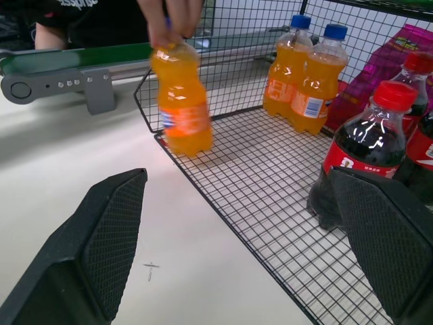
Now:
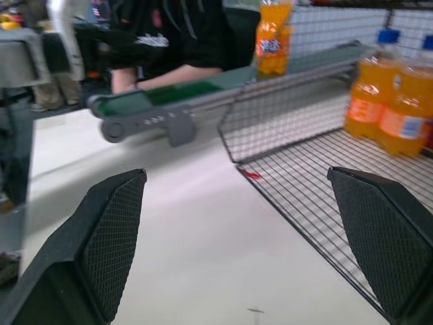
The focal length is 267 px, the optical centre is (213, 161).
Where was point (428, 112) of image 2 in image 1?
[327, 95]
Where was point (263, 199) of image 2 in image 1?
[178, 168]
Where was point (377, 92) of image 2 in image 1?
[289, 74]
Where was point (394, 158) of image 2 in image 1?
[299, 135]
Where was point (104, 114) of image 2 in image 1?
[8, 72]
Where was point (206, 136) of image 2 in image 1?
[129, 106]
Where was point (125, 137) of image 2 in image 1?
[34, 99]
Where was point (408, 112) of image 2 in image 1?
[312, 93]
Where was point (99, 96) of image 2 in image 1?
[2, 51]
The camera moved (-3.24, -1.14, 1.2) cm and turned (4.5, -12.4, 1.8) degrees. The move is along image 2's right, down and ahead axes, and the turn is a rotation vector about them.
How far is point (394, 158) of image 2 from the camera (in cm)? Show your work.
In image 1: (299, 135)
Lens distortion: small
With the camera's turn undone = (299, 135) rotated by (-4.5, 12.4, -1.8) degrees = (367, 151)
Shift in x = 367 − 394 = -27 px
Pixels from centre = 367 − 213 = 154 px
Depth = (focal length × move right − pixels from centre × move ahead) ÷ shift = (267 × (-3.24) − 154 × 1.2) ÷ (-27) = (-865.08 − 184.8) ÷ (-27) = -1049.88 ÷ (-27) = 38.9 cm
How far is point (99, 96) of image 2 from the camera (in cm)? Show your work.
In image 1: (2, 51)
Lens distortion: too large to triangulate
Estimated depth ≈ 44.3 cm
